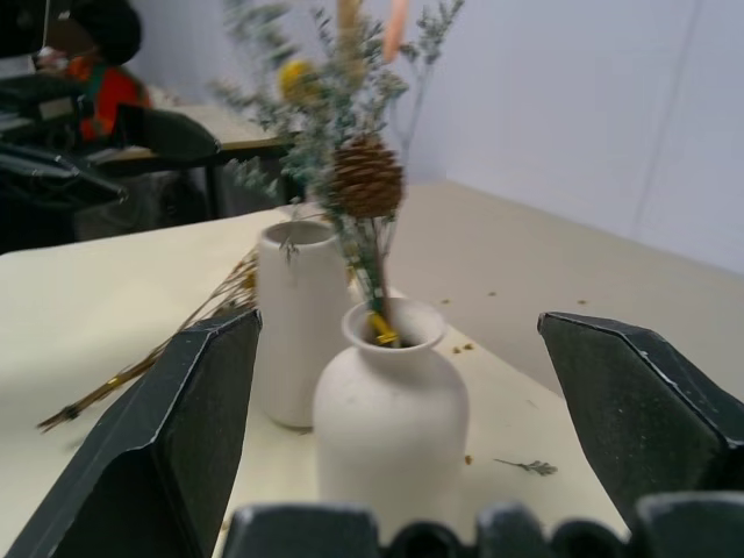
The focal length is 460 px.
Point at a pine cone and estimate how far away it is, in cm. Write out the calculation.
Position in the image: (367, 183)
Edge pixels: (368, 136), (368, 217)
Size in the image = 217 - 136 = 81 px
Physical size ≈ 3.5 cm
Distance = focal length * physical size / size in the image = 460 * 3.5 / 81 = 19.9 cm
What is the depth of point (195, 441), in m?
0.066
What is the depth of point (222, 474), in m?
0.076
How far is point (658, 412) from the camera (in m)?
0.067
